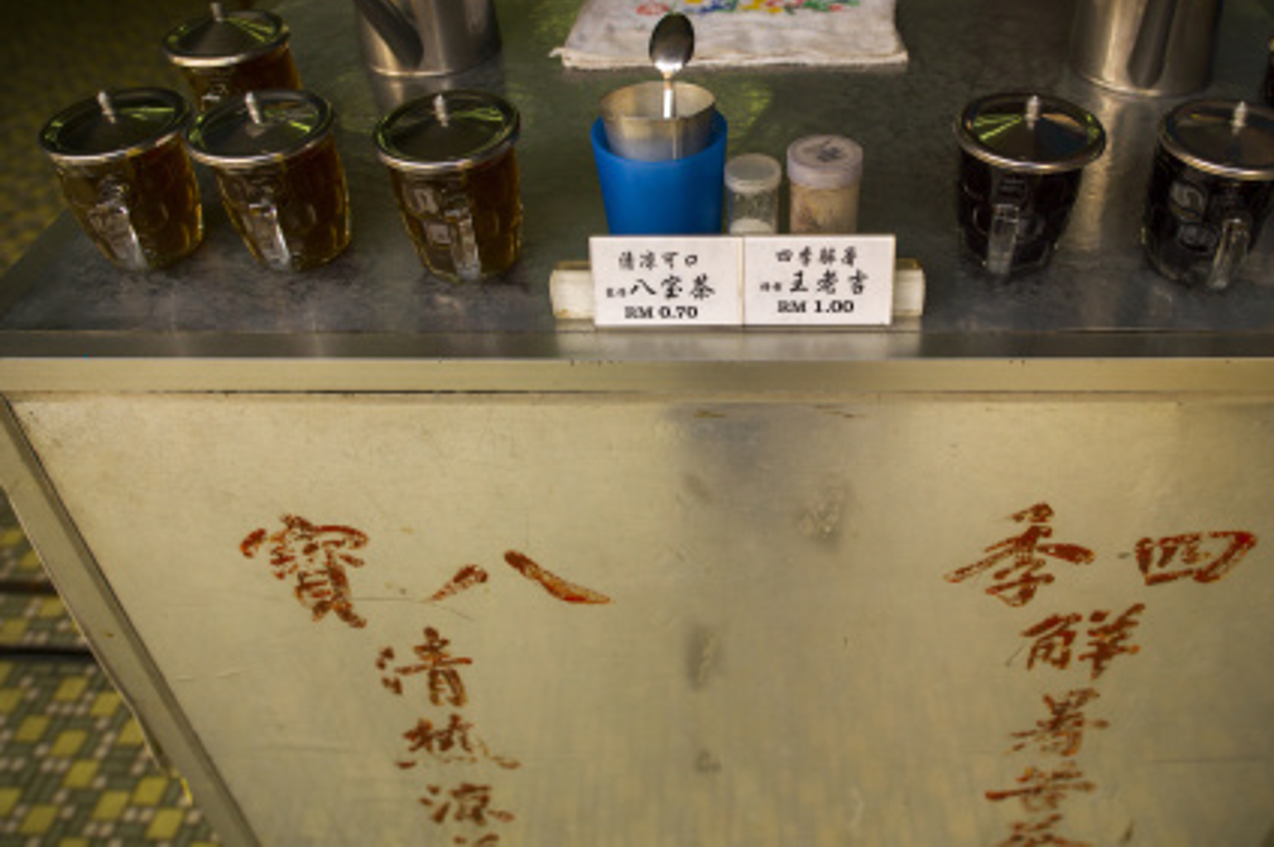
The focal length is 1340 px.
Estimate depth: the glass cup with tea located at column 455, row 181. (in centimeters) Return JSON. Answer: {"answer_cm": 83.5}
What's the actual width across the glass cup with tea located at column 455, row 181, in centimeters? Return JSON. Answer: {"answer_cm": 8.1}
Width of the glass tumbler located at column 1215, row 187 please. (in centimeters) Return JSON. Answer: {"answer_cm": 8.0}
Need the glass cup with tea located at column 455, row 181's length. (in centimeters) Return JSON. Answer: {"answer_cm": 12.0}
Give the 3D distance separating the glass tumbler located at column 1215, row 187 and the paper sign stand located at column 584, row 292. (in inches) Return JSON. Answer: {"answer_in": 15.7}
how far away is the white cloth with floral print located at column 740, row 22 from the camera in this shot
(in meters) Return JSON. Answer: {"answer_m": 1.184}
